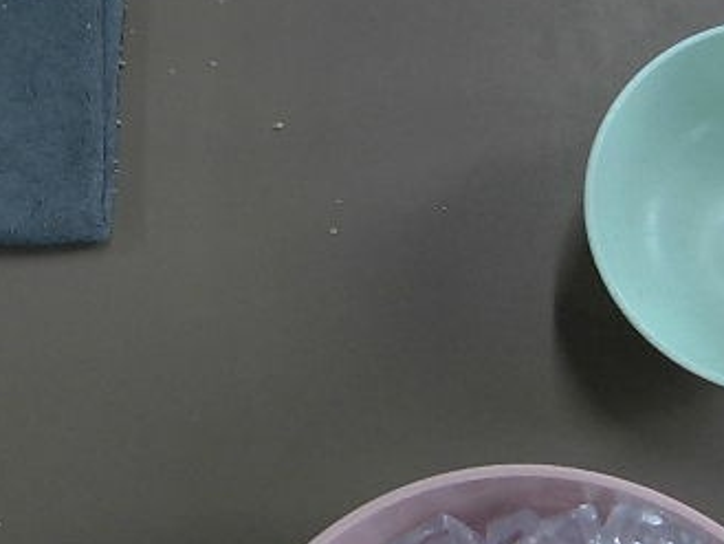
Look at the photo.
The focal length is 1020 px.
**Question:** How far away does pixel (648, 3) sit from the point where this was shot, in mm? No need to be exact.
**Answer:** 422 millimetres, roughly.

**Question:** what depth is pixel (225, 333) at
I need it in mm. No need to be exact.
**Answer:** Roughly 421 millimetres from the viewpoint.

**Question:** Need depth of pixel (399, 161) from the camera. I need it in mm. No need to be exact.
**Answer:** I'd estimate 424 millimetres.

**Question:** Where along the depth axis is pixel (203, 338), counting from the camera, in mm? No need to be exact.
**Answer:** 422 millimetres or so.

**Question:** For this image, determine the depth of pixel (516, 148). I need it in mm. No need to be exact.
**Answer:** The depth is 418 millimetres.

